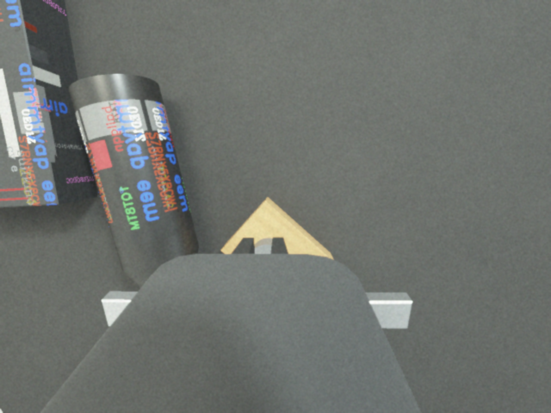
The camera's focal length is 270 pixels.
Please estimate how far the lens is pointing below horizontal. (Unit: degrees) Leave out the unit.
80
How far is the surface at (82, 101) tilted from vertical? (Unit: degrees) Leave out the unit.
70
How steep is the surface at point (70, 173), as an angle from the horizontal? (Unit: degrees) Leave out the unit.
90
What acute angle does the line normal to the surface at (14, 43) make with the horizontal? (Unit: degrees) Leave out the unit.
90
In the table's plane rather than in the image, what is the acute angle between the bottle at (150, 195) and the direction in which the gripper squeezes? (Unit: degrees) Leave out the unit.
79
